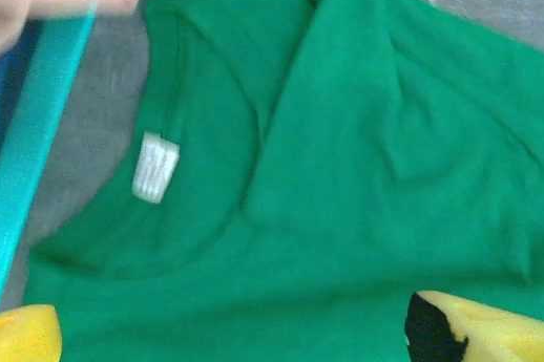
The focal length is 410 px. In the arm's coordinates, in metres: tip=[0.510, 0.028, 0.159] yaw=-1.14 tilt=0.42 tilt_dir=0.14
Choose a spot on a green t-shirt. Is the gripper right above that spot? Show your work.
Green t-shirt: pixel (336, 171)
Spot straight below the gripper: (201, 210)
Offset right in the picture ≈ 0.079 m
Offset up in the picture ≈ 0.021 m
Picture right, in the arm's axes = (cos(yaw), sin(yaw)) = (cos(-1.14), sin(-1.14)) = (0.418, -0.909)
Picture up, in the arm's axes = (-sin(yaw), cos(yaw)) = (0.909, 0.418)
Move = offset right × picture right + offset up × picture up = 0.079 × (0.418, -0.909) + 0.021 × (0.909, 0.418) = (0.052, -0.063) m
Goal = tip + move = (0.510, 0.028) + (0.052, -0.063) = (0.562, -0.035) m
Length of the move = √(0.052² + (-0.063)²) = 0.082 m
Lined up (within 0.02 m)? 0.082 ≥ 0.02, so no
